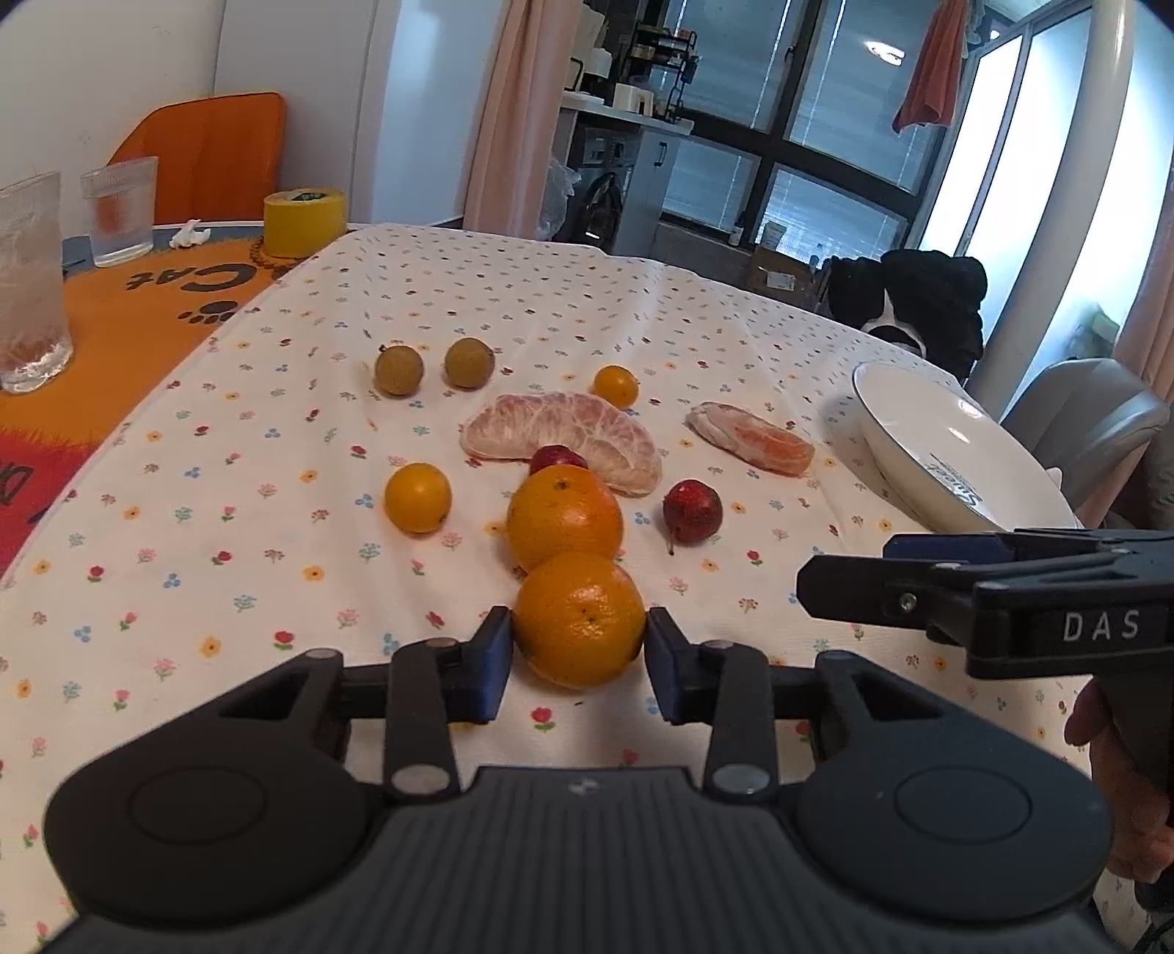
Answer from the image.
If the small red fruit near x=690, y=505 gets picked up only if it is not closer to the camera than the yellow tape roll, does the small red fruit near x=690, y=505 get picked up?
No
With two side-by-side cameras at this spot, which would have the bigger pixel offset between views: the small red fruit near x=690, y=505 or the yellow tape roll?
The small red fruit
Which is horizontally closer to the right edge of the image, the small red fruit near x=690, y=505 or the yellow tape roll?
The small red fruit
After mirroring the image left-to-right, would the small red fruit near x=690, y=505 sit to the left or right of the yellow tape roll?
Left
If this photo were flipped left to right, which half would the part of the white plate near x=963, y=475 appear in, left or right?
Left
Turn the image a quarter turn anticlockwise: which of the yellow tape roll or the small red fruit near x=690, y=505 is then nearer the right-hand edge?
The small red fruit
